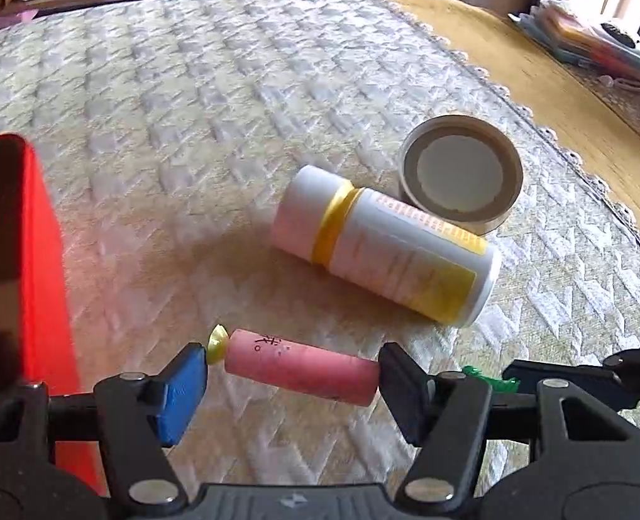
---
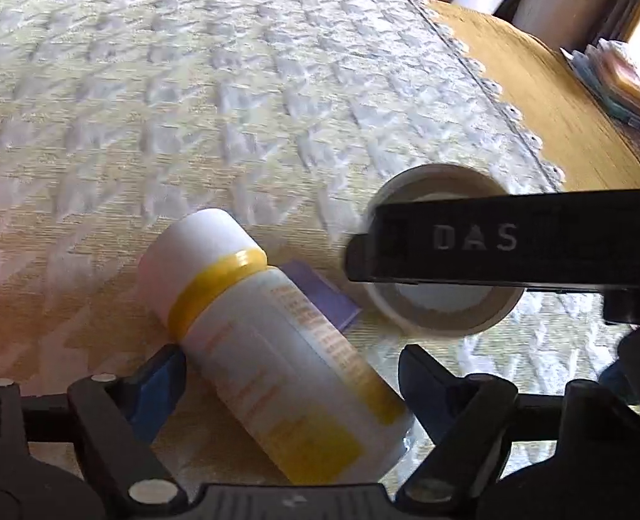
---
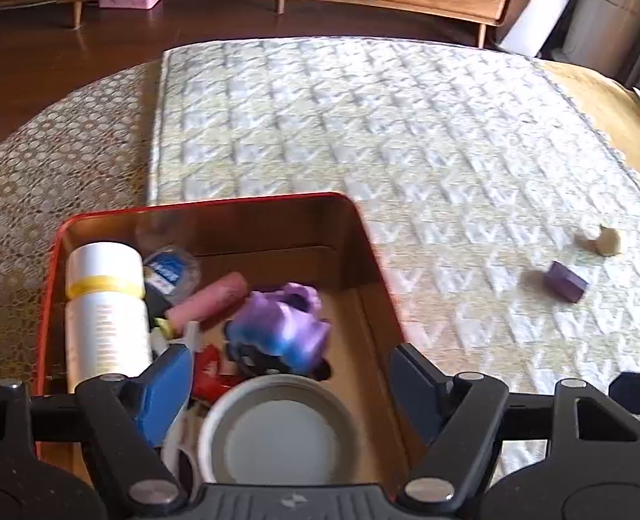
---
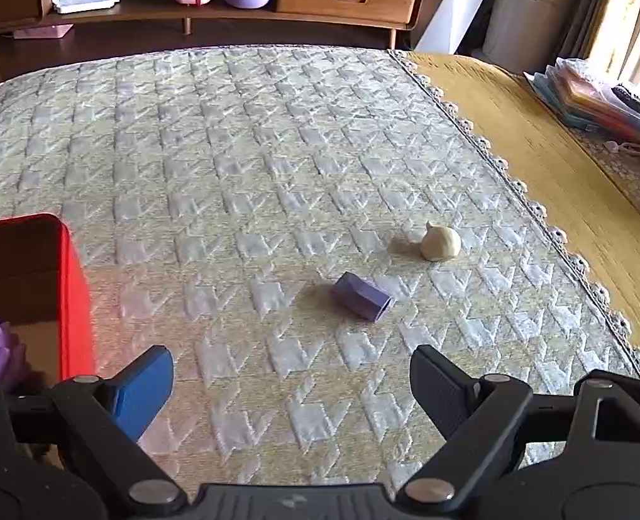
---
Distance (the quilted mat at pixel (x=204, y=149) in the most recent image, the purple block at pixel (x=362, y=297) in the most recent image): 7.9 inches
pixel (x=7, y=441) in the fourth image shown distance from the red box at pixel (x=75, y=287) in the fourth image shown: 7.6 inches
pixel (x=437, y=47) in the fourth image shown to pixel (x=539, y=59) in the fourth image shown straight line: 16.9 inches
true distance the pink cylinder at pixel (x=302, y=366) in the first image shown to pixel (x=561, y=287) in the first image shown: 7.6 inches
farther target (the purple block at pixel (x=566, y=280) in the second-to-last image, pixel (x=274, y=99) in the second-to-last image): Pixel (x=274, y=99) in the second-to-last image
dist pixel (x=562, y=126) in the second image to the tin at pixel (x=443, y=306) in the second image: 11.6 inches
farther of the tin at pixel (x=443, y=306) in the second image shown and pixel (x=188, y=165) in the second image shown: Pixel (x=188, y=165) in the second image shown
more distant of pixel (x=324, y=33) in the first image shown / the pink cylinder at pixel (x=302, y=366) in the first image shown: Pixel (x=324, y=33) in the first image shown
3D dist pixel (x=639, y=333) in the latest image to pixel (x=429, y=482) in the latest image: 14.9 inches
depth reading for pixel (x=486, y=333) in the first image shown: 9.2 inches
